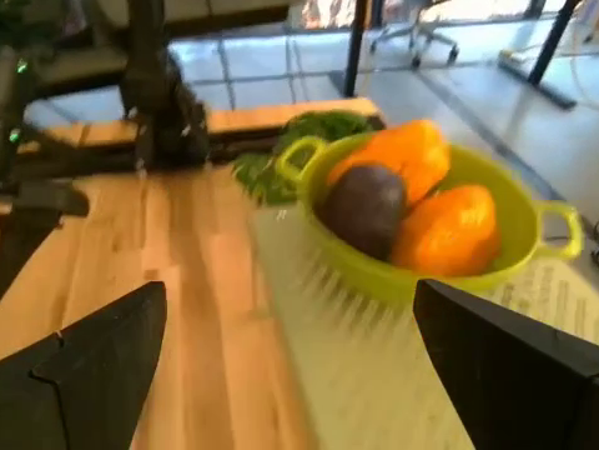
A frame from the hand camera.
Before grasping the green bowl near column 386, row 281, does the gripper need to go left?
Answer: Nope
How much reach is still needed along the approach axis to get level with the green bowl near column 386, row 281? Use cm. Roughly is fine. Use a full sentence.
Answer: Only counting the approach direction, the green bowl near column 386, row 281 is forward of the fingertip plane by 10 cm.
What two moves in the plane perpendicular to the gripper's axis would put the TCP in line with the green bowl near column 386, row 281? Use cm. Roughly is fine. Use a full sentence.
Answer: The alignment correction needed for the green bowl near column 386, row 281 in the gripper frame is 6 cm right and 5 cm down.
